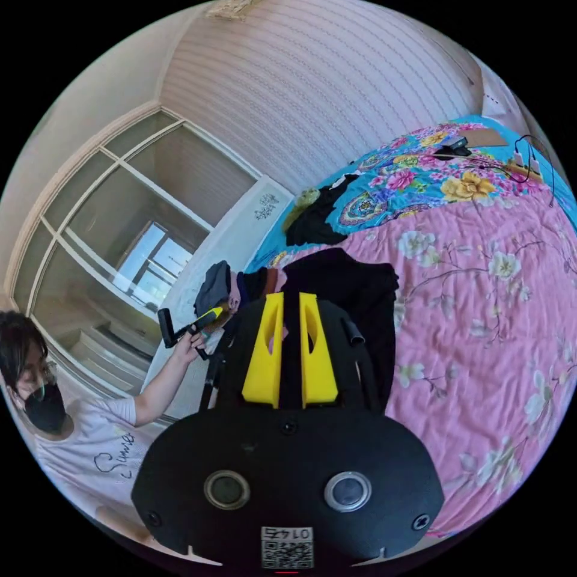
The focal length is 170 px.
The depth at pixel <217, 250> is 5 ft.
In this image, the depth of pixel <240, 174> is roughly 5 ft.
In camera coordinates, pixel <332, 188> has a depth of 3 ft.
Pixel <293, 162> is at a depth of 5 ft.
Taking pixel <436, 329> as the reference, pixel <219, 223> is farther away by 4 ft.
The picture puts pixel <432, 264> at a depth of 1 ft.
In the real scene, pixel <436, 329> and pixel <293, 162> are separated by 6 ft, point to point.
